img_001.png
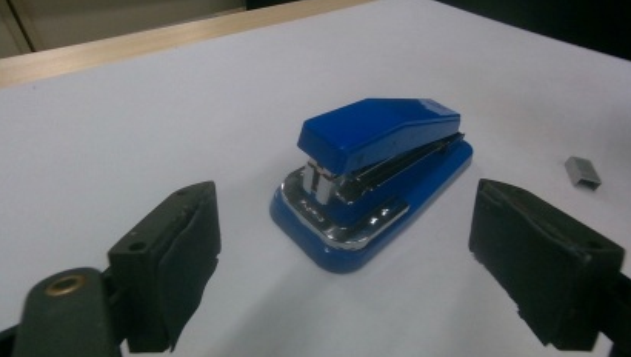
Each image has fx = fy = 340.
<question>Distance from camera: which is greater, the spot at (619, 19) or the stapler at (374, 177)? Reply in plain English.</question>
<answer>Of the spot at (619, 19) and the stapler at (374, 177), the more distant from the viewpoint is the spot at (619, 19).</answer>
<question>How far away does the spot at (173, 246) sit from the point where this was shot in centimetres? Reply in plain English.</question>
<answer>Seen from the camera, the spot at (173, 246) lies at a depth of 6.9cm.</answer>
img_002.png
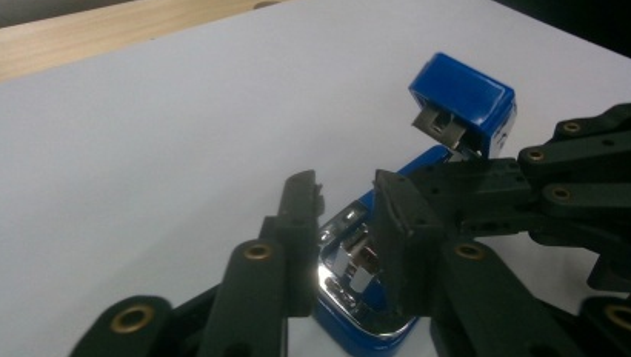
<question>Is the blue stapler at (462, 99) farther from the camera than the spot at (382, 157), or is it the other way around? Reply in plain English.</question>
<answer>Of the pair the blue stapler at (462, 99) and the spot at (382, 157), the one farther out is the spot at (382, 157).</answer>
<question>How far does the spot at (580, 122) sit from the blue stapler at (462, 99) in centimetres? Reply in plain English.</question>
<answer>Between the blue stapler at (462, 99) and the spot at (580, 122), the distance is 5.2cm.</answer>
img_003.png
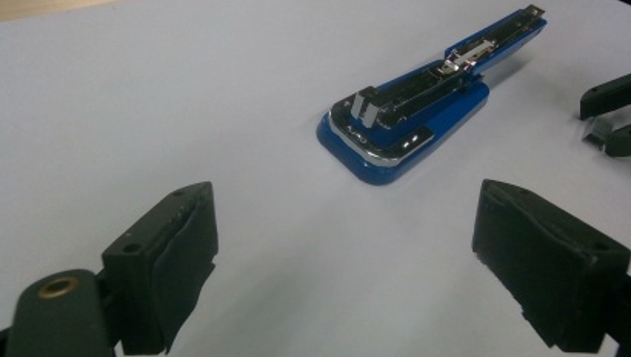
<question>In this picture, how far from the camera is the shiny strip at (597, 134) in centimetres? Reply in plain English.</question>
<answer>The shiny strip at (597, 134) is at a depth of 23.8cm.</answer>
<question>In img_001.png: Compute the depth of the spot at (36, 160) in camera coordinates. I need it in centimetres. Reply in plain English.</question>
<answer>Relative to the camera, the spot at (36, 160) sits at a depth of 18.2cm.</answer>
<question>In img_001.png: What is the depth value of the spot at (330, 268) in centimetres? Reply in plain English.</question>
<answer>The distance from the camera to the spot at (330, 268) is 15.1cm.</answer>
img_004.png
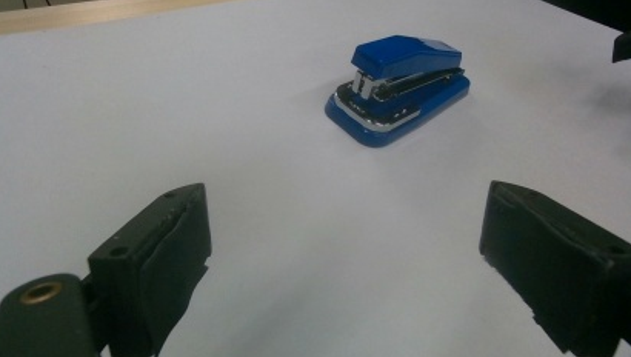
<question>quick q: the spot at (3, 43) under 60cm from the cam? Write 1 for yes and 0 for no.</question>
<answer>1</answer>
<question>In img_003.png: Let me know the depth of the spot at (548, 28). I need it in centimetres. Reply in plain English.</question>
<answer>The distance between the lens and the spot at (548, 28) is 34.3cm.</answer>
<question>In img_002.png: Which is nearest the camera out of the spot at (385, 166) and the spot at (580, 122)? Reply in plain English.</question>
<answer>Of the spot at (385, 166) and the spot at (580, 122), nearest the camera position is the spot at (580, 122).</answer>
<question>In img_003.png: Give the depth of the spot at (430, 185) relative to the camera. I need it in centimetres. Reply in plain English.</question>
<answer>The spot at (430, 185) has a depth from the camera of 19.6cm.</answer>
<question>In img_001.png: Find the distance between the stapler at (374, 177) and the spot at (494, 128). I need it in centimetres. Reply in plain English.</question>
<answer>The spot at (494, 128) lies at a distance from the stapler at (374, 177) of about 15.3cm.</answer>
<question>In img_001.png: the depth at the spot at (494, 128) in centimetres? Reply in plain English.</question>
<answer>The distance between the lens and the spot at (494, 128) is 26.0cm.</answer>
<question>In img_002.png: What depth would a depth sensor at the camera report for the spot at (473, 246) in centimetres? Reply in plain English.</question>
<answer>Judging by eye, the spot at (473, 246) is 6.8cm from the camera.</answer>
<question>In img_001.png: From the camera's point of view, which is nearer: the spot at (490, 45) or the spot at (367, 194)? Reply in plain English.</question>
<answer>Comparing the spot at (490, 45) with the spot at (367, 194), the nearer to the camera is the spot at (367, 194).</answer>
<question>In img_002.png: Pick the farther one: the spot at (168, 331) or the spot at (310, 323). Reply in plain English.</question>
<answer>Between the spot at (168, 331) and the spot at (310, 323), the greater distance from the camera belongs to the spot at (310, 323).</answer>
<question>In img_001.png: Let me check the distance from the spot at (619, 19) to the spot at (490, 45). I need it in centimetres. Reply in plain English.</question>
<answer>The distance separating the spot at (619, 19) and the spot at (490, 45) is roughly 23.2cm.</answer>
